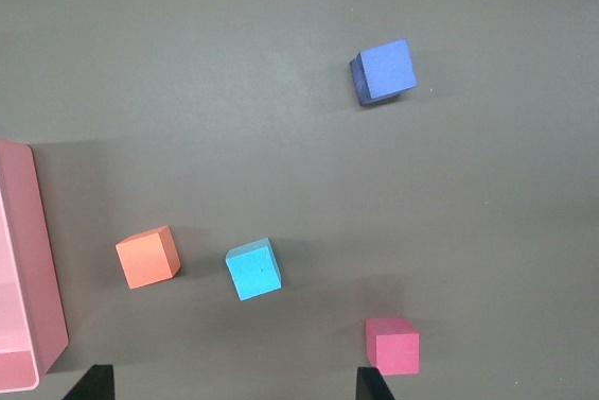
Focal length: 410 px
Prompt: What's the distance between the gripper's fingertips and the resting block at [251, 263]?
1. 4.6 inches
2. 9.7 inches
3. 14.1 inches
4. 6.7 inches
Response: 3. 14.1 inches

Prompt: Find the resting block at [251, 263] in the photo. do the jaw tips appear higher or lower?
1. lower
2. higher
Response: 1. lower

